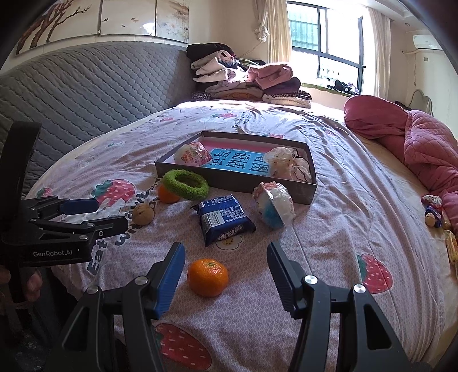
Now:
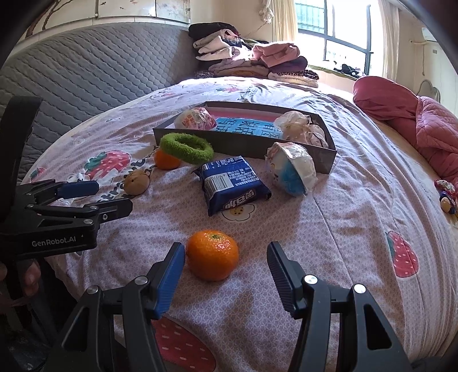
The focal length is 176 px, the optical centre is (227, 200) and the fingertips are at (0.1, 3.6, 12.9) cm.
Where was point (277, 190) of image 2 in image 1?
[261, 223]
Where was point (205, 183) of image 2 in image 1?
[202, 219]
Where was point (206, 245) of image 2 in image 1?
[203, 270]
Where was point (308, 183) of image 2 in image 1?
[286, 219]
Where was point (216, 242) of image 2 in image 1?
[211, 268]
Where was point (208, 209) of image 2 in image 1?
[205, 241]
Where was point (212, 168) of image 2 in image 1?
[207, 205]
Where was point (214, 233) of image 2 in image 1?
[209, 261]
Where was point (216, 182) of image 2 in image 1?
[211, 218]
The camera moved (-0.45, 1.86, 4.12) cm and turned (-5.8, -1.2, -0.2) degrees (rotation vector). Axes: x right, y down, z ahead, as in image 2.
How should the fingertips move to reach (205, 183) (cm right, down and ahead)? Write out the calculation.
In image 1: (202, 219)
Lens distortion: small
Corrected for the turn = (202, 219) rotated by (5.8, 1.2, 0.2) degrees = (206, 201)
Disparity in y = 201 - 183 = 18 px
Pixels from centre = 201 - 200 = 1 px
Depth = (focal length × move down - pixels from centre × move ahead) / disparity = (176 × 1.86 - 1 × 4.12) / 18 = (327.36 - 4.12) / 18 = 323.24 / 18 = 18.0 cm
Right of the camera = (x - centre x) × depth / focal length = (205 - 227) × 18.0 / 176 = -2.2 cm
Down from the camera = (y - centre y) × depth / focal length = (183 - 200) × 18.0 / 176 = -1.7 cm
From the fingertips = (right, down, depth) - fingertips = (-2.2, -1.7, 18.0) - (0.1, 3.6, 12.9) = (-2.3, -5.3, 5.1) cm
Between the fingers? no
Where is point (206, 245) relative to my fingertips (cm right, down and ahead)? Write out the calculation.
In image 1: (203, 270)
Lens distortion: small
Corrected for the turn = (203, 270) rotated by (5.8, 1.2, 0.2) degrees = (207, 250)
Disparity in y = 250 - 245 = 5 px, too small to triangulate
Depth by eye ≈ 11.9 cm
Right of the camera = (x - centre x) × depth / focal length = (206 - 227) × 11.9 / 176 = -1.4 cm
Down from the camera = (y - centre y) × depth / focal length = (245 - 200) × 11.9 / 176 = 3.0 cm
From the fingertips = (right, down, depth) - fingertips = (-1.4, 3.0, 11.9) - (0.1, 3.6, 12.9) = (-1.5, -0.6, -1.0) cm
Between the fingers? yes
